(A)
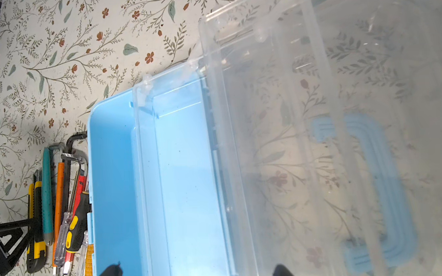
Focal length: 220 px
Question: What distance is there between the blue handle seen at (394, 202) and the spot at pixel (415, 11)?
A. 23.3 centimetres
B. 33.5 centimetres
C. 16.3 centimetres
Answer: C

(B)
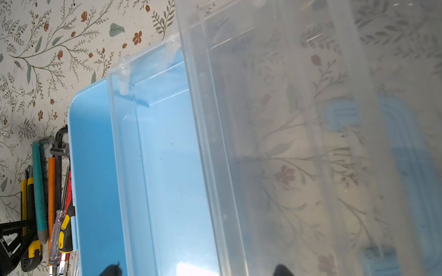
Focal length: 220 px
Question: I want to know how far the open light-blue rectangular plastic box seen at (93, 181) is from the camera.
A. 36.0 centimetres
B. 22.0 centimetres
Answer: B

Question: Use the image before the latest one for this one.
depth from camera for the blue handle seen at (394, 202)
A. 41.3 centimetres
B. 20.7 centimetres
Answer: B

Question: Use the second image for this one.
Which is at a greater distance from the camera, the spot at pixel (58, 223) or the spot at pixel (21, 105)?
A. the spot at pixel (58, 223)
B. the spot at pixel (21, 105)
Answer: B

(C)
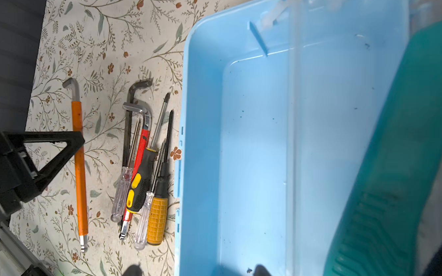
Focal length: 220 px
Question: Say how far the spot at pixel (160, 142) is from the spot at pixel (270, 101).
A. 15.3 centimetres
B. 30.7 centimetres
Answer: A

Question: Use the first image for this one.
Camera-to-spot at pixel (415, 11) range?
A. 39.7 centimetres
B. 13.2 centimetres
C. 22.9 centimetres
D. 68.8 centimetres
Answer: C

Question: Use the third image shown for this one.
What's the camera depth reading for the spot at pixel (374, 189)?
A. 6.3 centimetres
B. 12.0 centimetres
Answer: B

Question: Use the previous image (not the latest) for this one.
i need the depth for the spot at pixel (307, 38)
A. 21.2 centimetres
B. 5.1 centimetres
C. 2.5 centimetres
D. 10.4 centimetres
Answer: A

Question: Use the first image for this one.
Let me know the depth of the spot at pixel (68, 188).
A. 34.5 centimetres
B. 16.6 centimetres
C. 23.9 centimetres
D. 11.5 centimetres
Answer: A

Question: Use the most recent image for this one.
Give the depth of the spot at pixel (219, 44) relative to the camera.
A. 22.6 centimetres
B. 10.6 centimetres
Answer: A

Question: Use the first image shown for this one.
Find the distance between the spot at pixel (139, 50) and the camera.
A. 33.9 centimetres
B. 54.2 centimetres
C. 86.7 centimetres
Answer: A

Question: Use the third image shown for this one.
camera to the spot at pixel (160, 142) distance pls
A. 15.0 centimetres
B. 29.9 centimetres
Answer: B

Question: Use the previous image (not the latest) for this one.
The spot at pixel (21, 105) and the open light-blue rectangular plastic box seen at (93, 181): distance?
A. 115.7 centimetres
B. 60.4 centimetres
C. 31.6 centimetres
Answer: C

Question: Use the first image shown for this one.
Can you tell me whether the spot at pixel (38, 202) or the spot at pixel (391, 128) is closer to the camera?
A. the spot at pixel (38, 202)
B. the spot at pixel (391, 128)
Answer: B

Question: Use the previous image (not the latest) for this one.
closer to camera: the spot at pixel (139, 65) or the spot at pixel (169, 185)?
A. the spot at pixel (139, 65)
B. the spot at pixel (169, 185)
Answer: A

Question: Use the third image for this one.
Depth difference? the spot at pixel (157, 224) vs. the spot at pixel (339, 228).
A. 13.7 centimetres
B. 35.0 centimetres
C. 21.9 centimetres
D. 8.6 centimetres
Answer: A

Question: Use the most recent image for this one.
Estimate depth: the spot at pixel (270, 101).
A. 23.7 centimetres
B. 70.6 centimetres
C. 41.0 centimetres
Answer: A

